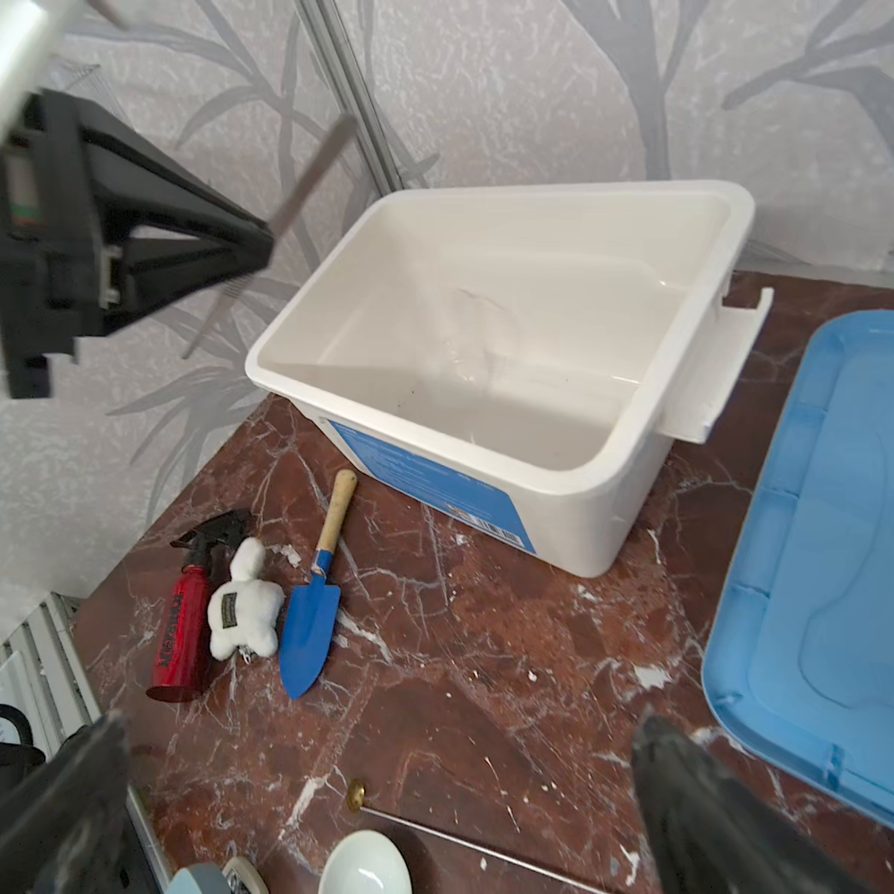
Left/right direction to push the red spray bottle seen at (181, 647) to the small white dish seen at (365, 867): right.
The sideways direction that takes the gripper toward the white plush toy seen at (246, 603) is left.
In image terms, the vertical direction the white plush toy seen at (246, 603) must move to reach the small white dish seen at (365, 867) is down.
